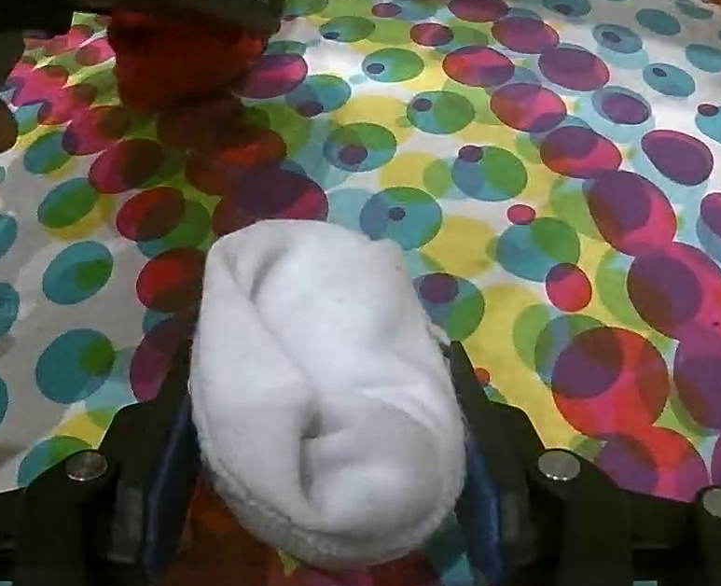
Are the camera and pixel (141, 290) less than 20 cm apart? True or false?
true
Give a pixel on a rolled white sock, and its distance along the optical axis in centimeters. If something is missing from the image, reply "None".
(322, 397), 8.3 cm
Point to a dotted cloth. If something is missing from the image, reply "None".
(695, 230)
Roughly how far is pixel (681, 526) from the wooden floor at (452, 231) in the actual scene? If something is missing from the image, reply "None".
None
